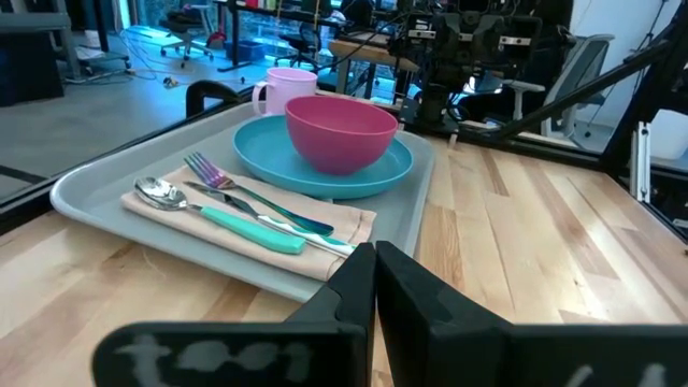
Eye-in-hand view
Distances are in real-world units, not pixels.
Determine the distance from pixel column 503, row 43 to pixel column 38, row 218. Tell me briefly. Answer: roughly 23.7 inches
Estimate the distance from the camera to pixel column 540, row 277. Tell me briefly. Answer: Roughly 14.3 inches.
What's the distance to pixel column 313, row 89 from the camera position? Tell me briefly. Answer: It's about 25.1 inches away.
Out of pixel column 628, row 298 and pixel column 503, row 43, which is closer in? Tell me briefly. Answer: Pixel column 628, row 298 is closest.
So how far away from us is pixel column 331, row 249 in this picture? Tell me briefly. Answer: That's 13.1 inches.
